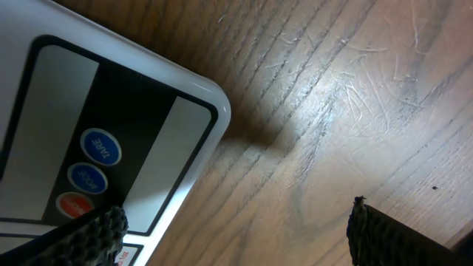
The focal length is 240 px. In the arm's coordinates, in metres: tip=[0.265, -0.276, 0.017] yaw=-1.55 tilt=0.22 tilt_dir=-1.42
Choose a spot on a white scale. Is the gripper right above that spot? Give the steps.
White scale: at (115, 119)
Where the gripper would land: (224, 177)
Gap right in the picture: about -0.038 m
Gap up in the picture: about 0.042 m
Picture right, in the arm's axes = (cos(yaw), sin(yaw)) = (cos(-1.55), sin(-1.55)) = (0.021, -1.000)
Picture up, in the arm's axes = (-sin(yaw), cos(yaw)) = (1.000, 0.021)
Move = gap right * picture right + gap up * picture up = -0.038 * (0.021, -1.000) + 0.042 * (1.000, 0.021) = (0.041, 0.039) m
Goal = tip + move = (0.265, -0.276) + (0.041, 0.039) = (0.306, -0.237) m
Distance to move = sqrt(0.041^2 + 0.039^2) = 0.057 m
Lined up (within 0.02 m)? 0.057 >= 0.02, so no
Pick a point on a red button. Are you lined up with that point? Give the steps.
Red button: at (75, 204)
Where the gripper would land: (224, 177)
Gap right in the picture: about -0.059 m
Gap up in the picture: about 0.010 m (measured parallel to the ground, though from here the point appears below the landing spot)
Picture right, in the arm's axes = (cos(yaw), sin(yaw)) = (cos(-1.55), sin(-1.55)) = (0.021, -1.000)
Picture up, in the arm's axes = (-sin(yaw), cos(yaw)) = (1.000, 0.021)
Move = gap right * picture right + gap up * picture up = -0.059 * (0.021, -1.000) + 0.010 * (1.000, 0.021) = (0.009, 0.059) m
Goal = tip + move = (0.265, -0.276) + (0.009, 0.059) = (0.274, -0.217) m
Distance to move = sqrt(0.009^2 + 0.059^2) = 0.060 m
Lined up (within 0.02 m)? 0.060 >= 0.02, so no
